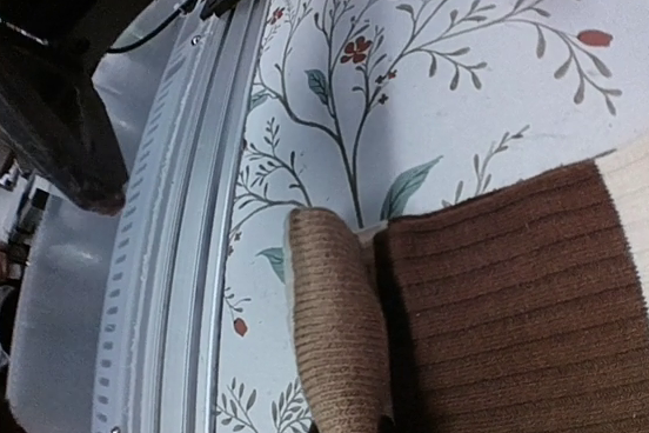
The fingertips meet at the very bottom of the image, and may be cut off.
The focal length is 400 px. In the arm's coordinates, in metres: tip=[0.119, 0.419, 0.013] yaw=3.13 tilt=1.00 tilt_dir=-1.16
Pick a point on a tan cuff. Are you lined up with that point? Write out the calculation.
Tan cuff: pixel (328, 324)
Spot straight below the gripper: (370, 429)
Error right in the picture ≈ 0.005 m (measured in the arm's xy plane; from this camera angle, the point appears left of the landing spot)
Error up in the picture ≈ 0.025 m
Picture right, in the arm's axes = (cos(yaw), sin(yaw)) = (cos(3.13), sin(3.13)) = (-1.000, 0.012)
Picture up, in the arm's axes = (-sin(yaw), cos(yaw)) = (-0.012, -1.000)
Move = error right × picture right + error up × picture up = 0.005 × (-1.000, 0.012) + 0.025 × (-0.012, -1.000) = (-0.005, -0.025) m
Target = tip + move = (0.119, 0.419) + (-0.005, -0.025) = (0.114, 0.394) m
Distance to move = √((-0.005)² + (-0.025)²) = 0.025 m
Lined up (within 0.02 m)? 0.025 ≥ 0.02, so no
